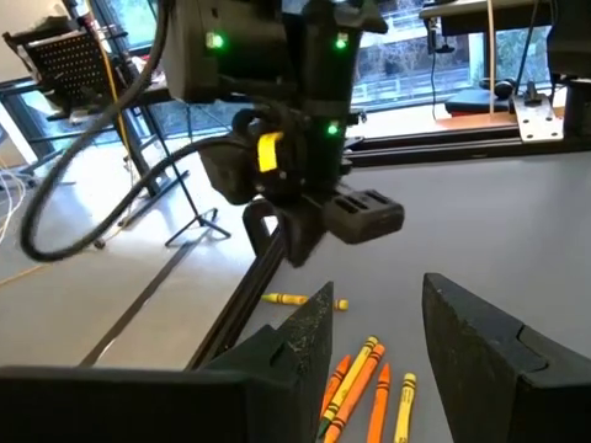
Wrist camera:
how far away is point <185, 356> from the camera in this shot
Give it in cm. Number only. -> 157.2
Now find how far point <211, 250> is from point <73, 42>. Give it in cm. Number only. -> 116.9
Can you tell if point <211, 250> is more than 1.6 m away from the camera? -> Yes
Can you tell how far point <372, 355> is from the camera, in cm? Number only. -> 31.2
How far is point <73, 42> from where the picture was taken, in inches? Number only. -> 76.4
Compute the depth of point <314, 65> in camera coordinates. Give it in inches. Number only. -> 10.5
